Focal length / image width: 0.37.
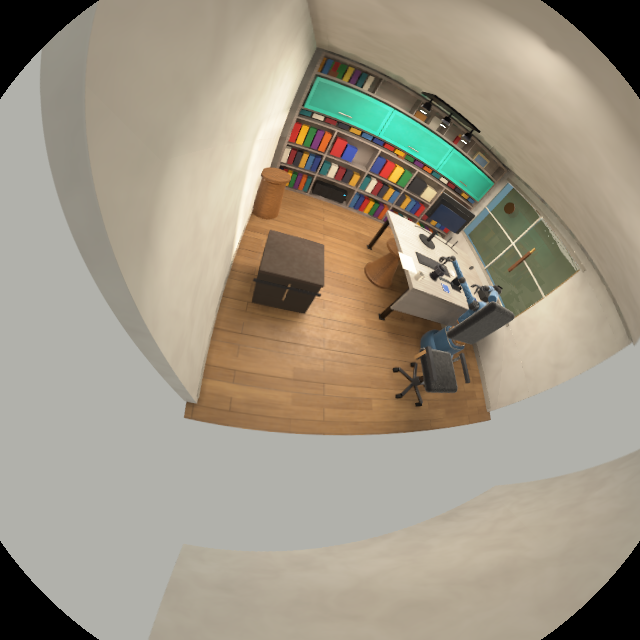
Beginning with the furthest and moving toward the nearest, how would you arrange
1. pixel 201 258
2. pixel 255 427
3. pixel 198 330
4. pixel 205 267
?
1. pixel 255 427
2. pixel 198 330
3. pixel 205 267
4. pixel 201 258

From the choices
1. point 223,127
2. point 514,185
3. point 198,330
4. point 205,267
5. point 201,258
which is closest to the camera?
point 223,127

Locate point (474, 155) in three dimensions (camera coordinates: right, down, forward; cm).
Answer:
(289.3, -308.0, 294.2)

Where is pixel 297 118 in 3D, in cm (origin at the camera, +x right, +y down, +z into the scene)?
(-36.8, -329.7, 282.9)

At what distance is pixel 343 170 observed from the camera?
353.0cm

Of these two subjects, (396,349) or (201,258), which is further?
(396,349)

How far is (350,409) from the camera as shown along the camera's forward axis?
228.8cm

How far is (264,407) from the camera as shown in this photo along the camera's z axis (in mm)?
1990

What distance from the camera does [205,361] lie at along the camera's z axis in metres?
1.960

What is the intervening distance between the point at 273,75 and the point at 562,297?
13.847ft

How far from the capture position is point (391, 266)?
10.410 feet

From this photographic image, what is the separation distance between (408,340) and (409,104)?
384.4cm

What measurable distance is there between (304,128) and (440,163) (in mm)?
2405

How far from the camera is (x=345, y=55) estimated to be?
181.1cm

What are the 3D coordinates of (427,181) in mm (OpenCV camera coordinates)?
(2115, -2725, 3719)

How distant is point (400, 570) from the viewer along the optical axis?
2.954 ft

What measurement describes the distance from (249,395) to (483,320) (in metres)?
2.211

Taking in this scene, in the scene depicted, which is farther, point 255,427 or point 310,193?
point 310,193

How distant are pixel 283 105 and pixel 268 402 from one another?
3.304 m

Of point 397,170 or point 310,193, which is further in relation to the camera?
point 310,193

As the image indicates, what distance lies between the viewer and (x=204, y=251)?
1.143 metres

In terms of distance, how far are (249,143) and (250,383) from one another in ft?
6.522

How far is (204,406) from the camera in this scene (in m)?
1.783
